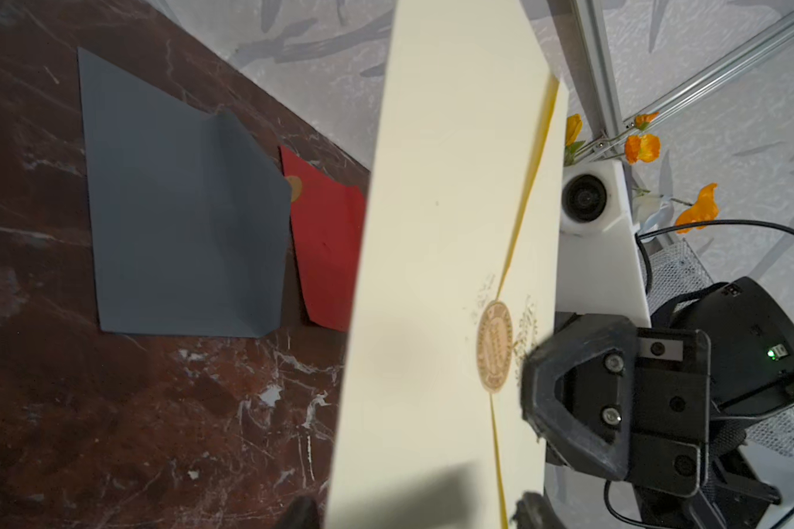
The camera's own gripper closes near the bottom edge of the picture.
Vertical misalignment, gripper frame, to the paper at (436, 215): how much and which way?
6.4 cm up.
Measure the sideways offset of the paper at (436, 215) from the jaws.
0.4 cm to the right.
